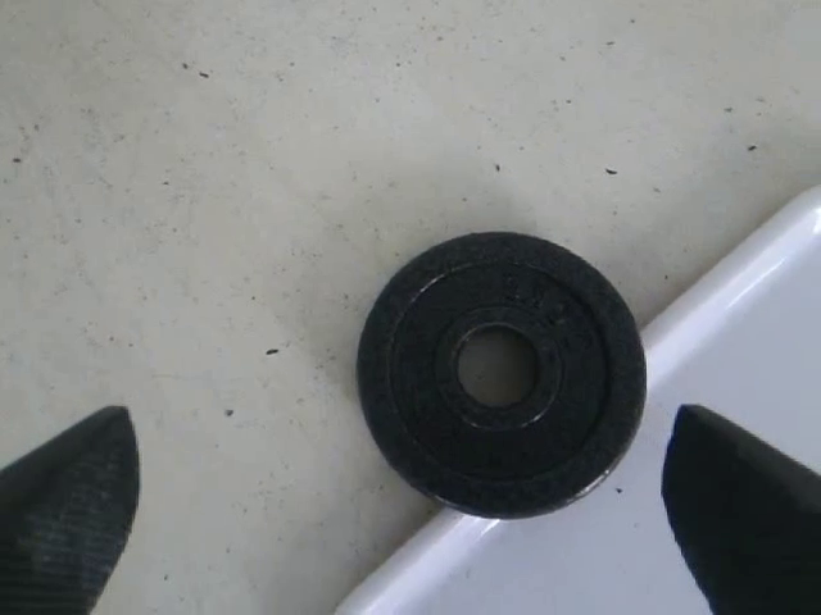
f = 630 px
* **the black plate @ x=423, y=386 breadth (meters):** 0.091
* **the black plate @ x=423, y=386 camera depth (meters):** 0.204
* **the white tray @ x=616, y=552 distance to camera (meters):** 0.212
